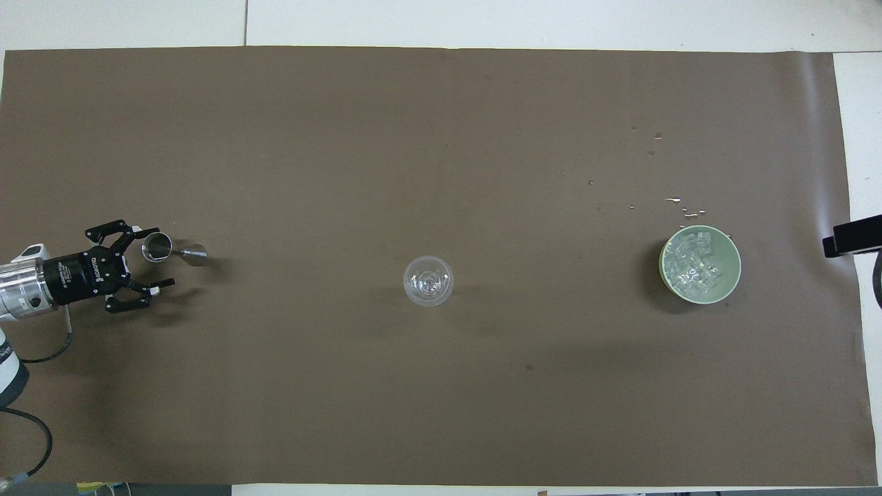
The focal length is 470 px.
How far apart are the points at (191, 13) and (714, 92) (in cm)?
101.3
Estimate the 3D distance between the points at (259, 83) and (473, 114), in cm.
40.8
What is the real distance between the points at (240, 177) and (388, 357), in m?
0.432
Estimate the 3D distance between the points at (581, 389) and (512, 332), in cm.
15.8
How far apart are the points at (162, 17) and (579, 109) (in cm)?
82.5
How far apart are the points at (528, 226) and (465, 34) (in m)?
0.394
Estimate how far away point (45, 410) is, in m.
0.820
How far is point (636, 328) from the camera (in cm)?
84.1
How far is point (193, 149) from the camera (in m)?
0.878
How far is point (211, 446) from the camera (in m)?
0.810
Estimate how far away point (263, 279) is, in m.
0.849
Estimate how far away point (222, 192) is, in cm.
87.1
